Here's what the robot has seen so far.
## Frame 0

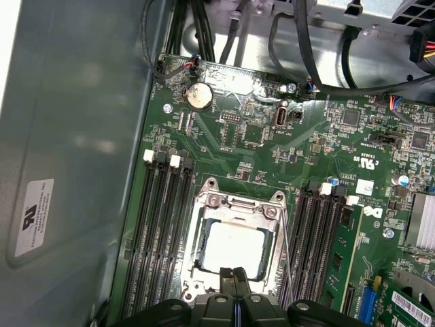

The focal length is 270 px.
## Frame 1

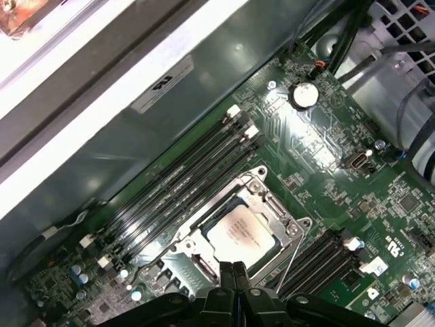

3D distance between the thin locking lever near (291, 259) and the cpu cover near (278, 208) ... 4 cm
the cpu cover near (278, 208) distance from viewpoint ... 21 cm
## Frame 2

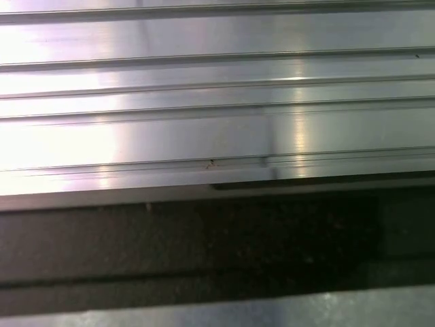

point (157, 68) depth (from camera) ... 21 cm
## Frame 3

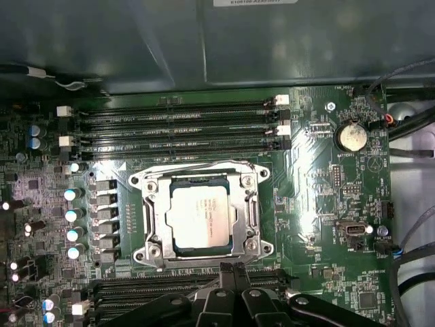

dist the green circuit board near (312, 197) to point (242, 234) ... 6 cm
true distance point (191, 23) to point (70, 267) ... 19 cm
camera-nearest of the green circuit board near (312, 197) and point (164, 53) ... Point (164, 53)
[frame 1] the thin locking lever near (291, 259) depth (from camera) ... 22 cm
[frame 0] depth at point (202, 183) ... 22 cm
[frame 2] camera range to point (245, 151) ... 21 cm
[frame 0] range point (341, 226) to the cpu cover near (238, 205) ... 8 cm
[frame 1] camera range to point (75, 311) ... 22 cm
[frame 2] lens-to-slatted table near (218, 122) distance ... 21 cm
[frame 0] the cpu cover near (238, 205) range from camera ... 21 cm
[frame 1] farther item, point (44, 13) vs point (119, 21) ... Point (44, 13)
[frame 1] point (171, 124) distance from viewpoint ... 17 cm
